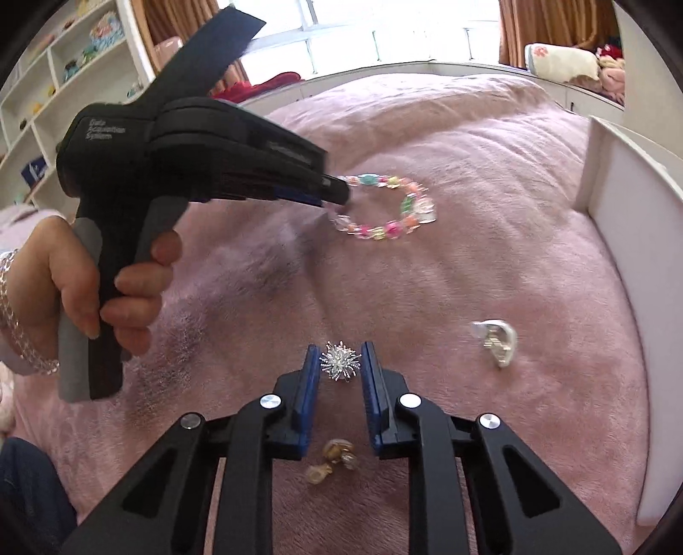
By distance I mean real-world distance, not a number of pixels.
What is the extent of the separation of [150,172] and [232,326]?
111 millimetres

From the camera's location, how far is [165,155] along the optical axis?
6.5 cm

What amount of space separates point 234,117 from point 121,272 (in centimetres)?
8.0

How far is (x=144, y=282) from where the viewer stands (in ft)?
0.304

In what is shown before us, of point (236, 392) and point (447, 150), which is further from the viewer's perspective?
point (447, 150)

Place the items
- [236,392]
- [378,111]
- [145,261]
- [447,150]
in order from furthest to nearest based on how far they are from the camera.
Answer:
[378,111] → [447,150] → [236,392] → [145,261]

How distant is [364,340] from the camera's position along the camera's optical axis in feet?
0.446

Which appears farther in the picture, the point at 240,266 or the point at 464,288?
the point at 240,266

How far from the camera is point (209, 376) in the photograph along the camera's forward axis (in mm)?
138

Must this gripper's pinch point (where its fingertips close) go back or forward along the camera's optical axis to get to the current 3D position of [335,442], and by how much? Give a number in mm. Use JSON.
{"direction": "back", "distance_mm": 20}

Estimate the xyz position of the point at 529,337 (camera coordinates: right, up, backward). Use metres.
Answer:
(0.102, -0.029, -0.113)

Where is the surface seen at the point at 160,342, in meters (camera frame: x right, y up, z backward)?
(-0.134, -0.043, -0.158)

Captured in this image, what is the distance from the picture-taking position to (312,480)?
9.9 centimetres

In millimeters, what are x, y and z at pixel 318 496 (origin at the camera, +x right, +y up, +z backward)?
(-11, -101, -94)

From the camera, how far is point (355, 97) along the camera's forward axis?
0.601 metres

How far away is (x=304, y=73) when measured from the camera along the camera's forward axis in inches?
62.80

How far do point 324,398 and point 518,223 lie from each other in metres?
0.175

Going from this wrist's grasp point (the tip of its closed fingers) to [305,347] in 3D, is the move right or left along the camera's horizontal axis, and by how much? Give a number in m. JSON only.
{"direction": "left", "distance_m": 0.021}

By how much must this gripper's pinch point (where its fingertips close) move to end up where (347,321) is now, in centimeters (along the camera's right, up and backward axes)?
(0.2, 1.6, -1.4)

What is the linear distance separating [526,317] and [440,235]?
0.252 feet

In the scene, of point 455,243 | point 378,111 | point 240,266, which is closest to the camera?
point 455,243

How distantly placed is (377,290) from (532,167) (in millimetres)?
212

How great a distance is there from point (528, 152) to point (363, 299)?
0.254 metres

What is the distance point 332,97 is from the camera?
677mm

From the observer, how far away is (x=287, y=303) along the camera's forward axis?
0.517 ft

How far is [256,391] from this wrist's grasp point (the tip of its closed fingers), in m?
0.053

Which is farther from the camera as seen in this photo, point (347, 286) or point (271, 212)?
point (271, 212)
